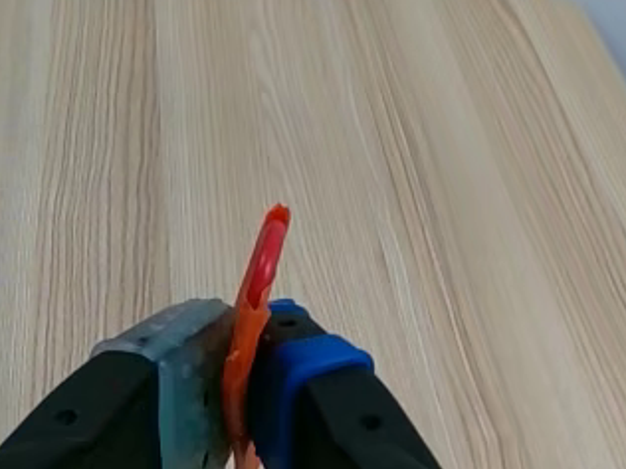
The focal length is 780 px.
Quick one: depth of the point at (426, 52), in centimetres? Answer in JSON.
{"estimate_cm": 65.5}
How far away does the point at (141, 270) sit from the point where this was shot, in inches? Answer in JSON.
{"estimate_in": 18.8}
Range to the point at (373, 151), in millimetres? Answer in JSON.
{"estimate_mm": 571}
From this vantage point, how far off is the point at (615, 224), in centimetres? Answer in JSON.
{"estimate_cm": 55.5}
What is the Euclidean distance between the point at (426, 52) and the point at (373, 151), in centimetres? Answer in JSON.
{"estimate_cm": 13.2}
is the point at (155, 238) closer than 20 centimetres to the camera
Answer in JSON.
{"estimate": false}
